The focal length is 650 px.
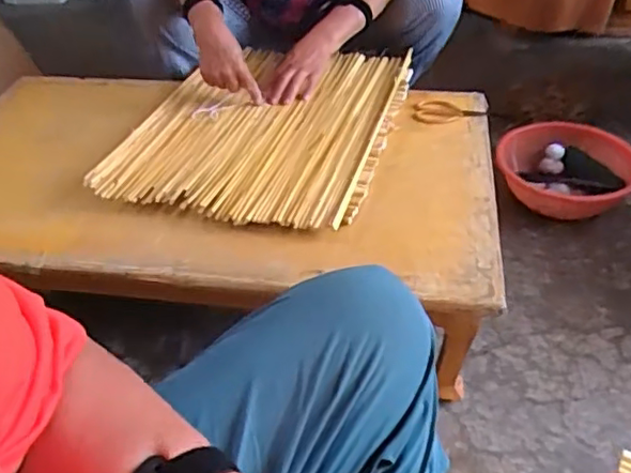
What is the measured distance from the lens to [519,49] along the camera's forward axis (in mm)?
1895

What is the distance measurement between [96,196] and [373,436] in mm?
664

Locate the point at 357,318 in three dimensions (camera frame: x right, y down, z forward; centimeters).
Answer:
(3.2, 6.2, 49.7)

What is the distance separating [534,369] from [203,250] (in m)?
0.550

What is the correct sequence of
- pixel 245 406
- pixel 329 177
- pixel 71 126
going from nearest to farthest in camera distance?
pixel 245 406, pixel 329 177, pixel 71 126

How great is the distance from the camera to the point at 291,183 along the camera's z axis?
98.4 centimetres

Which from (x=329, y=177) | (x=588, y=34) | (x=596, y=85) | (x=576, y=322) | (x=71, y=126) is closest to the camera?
(x=329, y=177)

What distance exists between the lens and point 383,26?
128.4cm

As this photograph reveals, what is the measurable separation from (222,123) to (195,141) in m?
0.082

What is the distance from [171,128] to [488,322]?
63.9cm

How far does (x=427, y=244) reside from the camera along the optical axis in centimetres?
89.8

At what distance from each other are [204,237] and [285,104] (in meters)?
0.363

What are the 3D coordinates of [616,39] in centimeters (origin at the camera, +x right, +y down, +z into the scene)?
(86.8, -57.1, 189.4)

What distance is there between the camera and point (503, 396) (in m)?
1.012

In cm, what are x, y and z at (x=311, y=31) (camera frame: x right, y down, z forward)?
(-0.8, -39.6, 124.4)

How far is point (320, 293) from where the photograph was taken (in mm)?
523

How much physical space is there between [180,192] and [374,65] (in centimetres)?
52.4

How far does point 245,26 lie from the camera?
4.709 feet

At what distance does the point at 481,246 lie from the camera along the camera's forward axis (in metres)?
0.894

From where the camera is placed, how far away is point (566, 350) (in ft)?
3.508

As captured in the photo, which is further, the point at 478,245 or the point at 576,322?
the point at 576,322

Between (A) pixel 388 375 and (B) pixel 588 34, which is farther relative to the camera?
(B) pixel 588 34

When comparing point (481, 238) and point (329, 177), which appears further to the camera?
point (329, 177)
